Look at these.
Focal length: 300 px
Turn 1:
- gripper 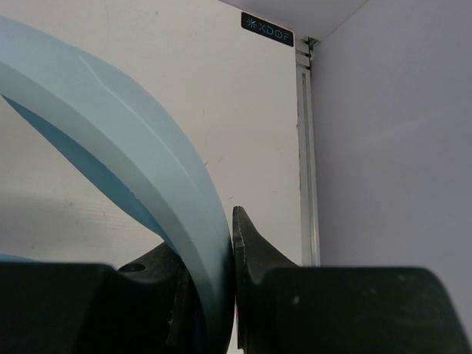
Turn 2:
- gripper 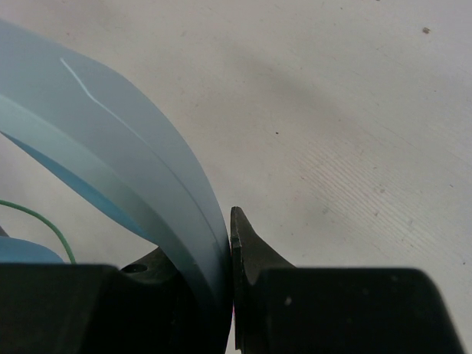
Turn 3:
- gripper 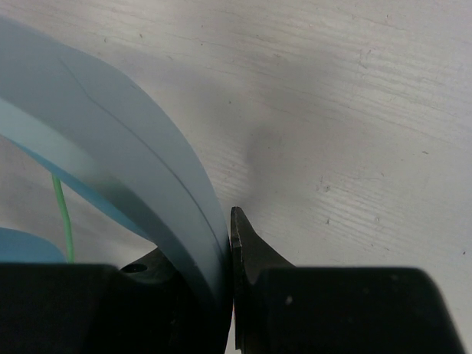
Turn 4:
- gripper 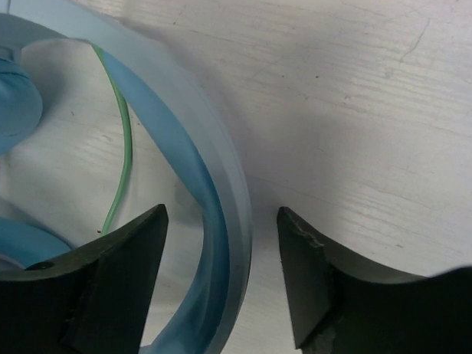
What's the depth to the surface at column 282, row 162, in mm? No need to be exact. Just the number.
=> 142
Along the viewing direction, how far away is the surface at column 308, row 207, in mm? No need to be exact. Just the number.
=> 147
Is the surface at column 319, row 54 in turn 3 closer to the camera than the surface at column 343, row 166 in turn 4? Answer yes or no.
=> no
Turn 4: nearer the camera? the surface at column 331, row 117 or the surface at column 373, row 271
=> surface at column 373, row 271
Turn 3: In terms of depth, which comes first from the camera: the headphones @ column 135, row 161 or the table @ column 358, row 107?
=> headphones
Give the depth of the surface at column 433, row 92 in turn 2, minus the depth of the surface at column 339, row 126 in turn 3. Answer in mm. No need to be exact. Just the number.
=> 105
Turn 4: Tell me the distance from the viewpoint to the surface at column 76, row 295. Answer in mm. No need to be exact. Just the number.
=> 68
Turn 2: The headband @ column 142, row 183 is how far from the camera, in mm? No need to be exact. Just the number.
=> 64
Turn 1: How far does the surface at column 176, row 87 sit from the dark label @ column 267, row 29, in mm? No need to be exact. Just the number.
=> 224
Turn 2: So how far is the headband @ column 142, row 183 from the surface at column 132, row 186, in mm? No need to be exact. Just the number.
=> 3
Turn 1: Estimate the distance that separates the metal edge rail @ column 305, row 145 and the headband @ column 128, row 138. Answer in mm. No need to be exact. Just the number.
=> 499
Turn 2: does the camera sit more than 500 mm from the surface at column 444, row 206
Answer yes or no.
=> no
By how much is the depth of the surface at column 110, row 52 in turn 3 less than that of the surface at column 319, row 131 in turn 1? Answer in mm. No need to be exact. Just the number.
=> 379
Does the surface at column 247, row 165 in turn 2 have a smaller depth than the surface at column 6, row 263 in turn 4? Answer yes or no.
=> no
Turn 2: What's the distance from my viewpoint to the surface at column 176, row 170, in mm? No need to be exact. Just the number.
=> 78
